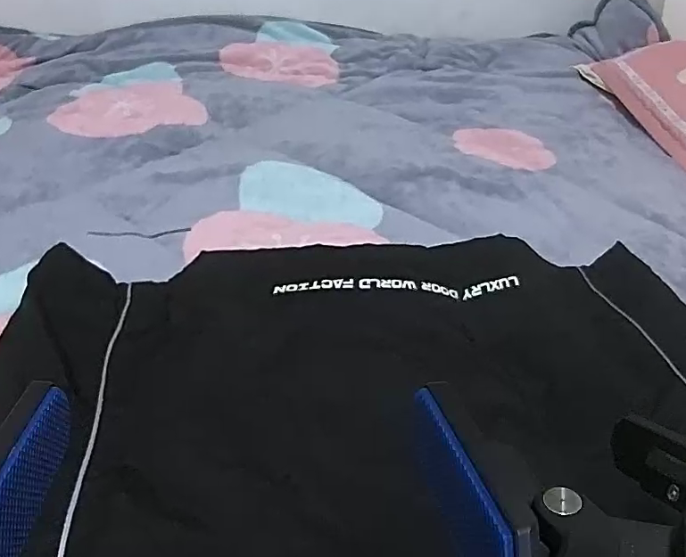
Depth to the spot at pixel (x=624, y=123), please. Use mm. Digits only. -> 893
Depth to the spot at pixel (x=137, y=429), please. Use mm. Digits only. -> 269
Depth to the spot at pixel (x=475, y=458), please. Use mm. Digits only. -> 92
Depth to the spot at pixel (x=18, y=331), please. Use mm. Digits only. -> 299
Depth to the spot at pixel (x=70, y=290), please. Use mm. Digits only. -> 337
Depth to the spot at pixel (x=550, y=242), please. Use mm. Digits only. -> 580
